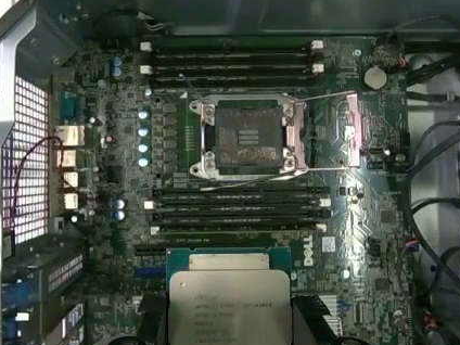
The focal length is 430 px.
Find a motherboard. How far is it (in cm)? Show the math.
Location: (263, 143)
Endpoints: (53, 196), (396, 196)
Apparent span = 396 - 53 = 343 px
Real span ~ 29.6 cm
Distance = focal length * real span / apparent span = 430 * 29.6 / 343 = 37.1 cm
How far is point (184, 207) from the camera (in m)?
0.374
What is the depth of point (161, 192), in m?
0.372
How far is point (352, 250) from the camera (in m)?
0.375
